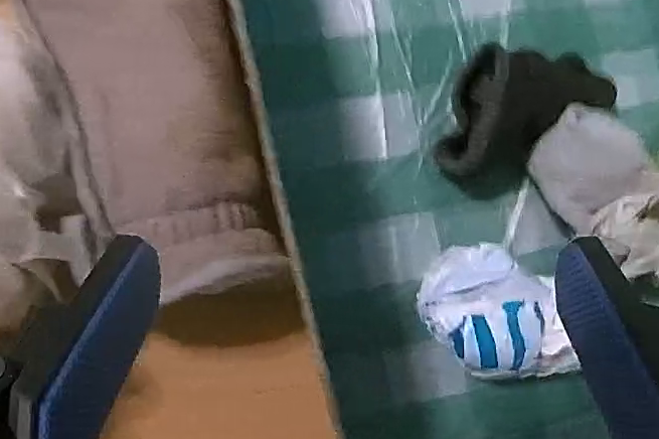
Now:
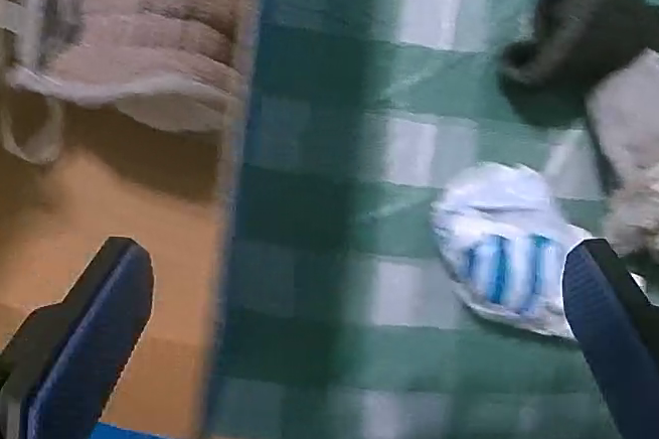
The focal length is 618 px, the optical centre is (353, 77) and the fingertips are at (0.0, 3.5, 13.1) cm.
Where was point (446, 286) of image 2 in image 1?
[449, 360]
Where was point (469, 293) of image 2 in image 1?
[467, 365]
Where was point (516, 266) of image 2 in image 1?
[499, 335]
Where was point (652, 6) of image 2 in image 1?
[564, 58]
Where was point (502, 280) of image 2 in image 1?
[490, 349]
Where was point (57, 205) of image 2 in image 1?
[143, 387]
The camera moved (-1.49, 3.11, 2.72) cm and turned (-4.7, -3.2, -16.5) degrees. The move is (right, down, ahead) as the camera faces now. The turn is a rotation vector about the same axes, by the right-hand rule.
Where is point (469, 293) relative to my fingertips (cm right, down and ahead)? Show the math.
Match in image 1: (467, 365)
Lens distortion: large, but it has little effect on this depth
Without the rotation = (467, 365) rotated by (4.7, 3.2, 16.5) degrees = (420, 333)
Parallax in x = 420 - 469 = -49 px
Pixels from centre = 420 - 353 = 67 px
Depth = (focal length * move right - pixels from centre * move ahead) / parallax = (618 * (-1.49) - 67 * 2.72) / (-49) = (-920.82 - 182.24) / (-49) = -1103.06 / (-49) = 22.5 cm
Right of the camera ~ 4.4 cm
Down from the camera ~ 8.3 cm
Offset = (right, down, depth) - fingertips = (4.4, 8.3, 22.5) - (0.0, 3.5, 13.1) = (4.4, 4.8, 9.4) cm
If I closed now, would that point be between the fingertips? no
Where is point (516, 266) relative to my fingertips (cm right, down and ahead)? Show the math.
Match in image 1: (499, 335)
Lens distortion: large, but it has little effect on this depth
Without the rotation = (499, 335) rotated by (4.7, 3.2, 16.5) degrees = (459, 315)
Parallax in x = 459 - 516 = -57 px
Pixels from centre = 459 - 353 = 106 px
Depth = (focal length * move right - pixels from centre * move ahead) / parallax = (618 * (-1.49) - 106 * 2.72) / (-57) = (-920.82 - 288.32) / (-57) = -1209.14 / (-57) = 21.2 cm
Right of the camera ~ 5.9 cm
Down from the camera ~ 6.9 cm
Offset = (right, down, depth) - fingertips = (5.9, 6.9, 21.2) - (0.0, 3.5, 13.1) = (5.9, 3.4, 8.1) cm
If I closed now, would that point be between the fingertips? no
